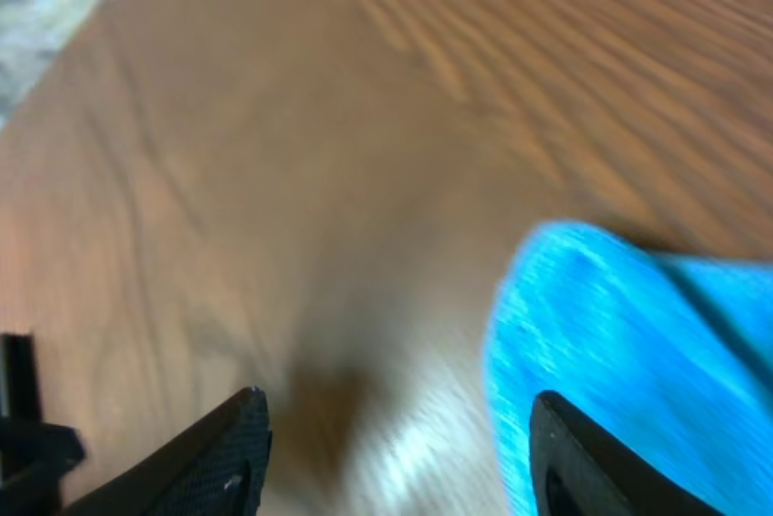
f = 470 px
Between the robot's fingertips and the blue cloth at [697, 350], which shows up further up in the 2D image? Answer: The blue cloth at [697, 350] is further up in the 2D image.
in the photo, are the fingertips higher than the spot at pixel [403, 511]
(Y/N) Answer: Y.
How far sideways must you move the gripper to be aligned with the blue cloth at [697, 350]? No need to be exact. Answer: 4 inches right to line up with the blue cloth at [697, 350].
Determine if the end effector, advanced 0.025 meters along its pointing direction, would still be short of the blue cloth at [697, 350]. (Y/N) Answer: Y
